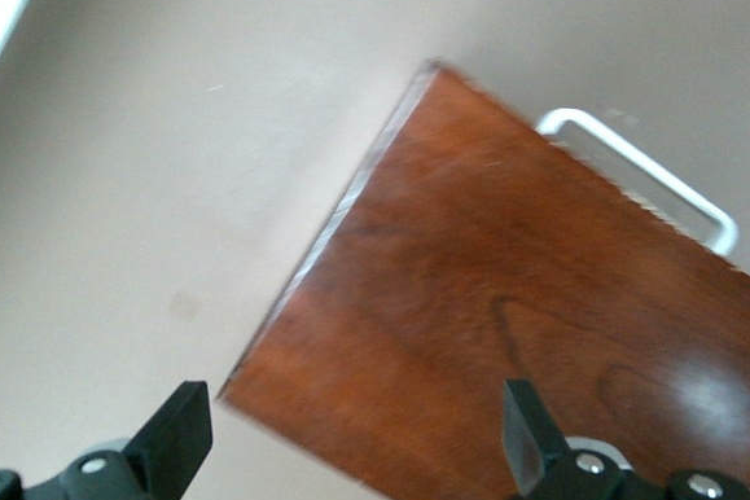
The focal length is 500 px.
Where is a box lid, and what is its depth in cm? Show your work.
Pixel: (513, 346)
Endpoints: (333, 233), (685, 467)
Size in the image = √((685 − 333)² + (467 − 233)²) = 423 px
True size ≈ 28.6 cm
Depth = focal length × true size / size in the image = 500 × 28.6 / 423 = 33.8 cm
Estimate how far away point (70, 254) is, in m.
0.53
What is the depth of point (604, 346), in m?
0.32
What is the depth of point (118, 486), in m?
0.10
